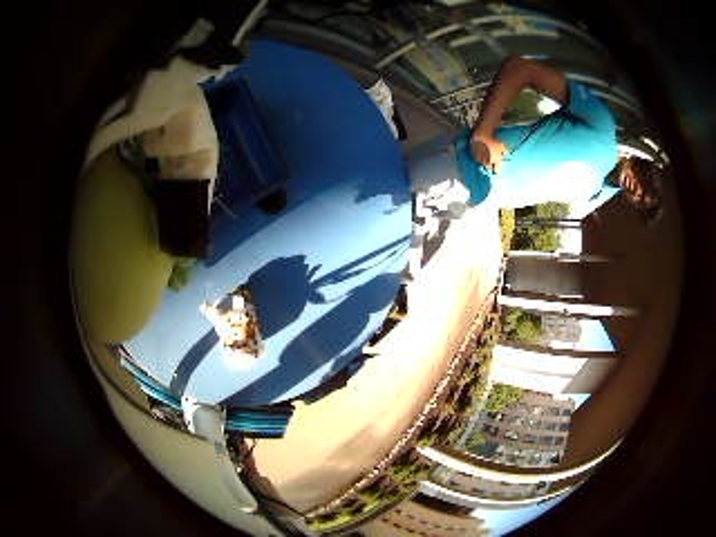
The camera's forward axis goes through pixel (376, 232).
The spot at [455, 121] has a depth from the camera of 2713 mm.
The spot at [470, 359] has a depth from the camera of 4132 mm.
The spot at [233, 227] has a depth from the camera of 266 mm.
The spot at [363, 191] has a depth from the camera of 492 mm.
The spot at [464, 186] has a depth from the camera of 521 mm.
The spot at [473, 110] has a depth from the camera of 3120 mm.
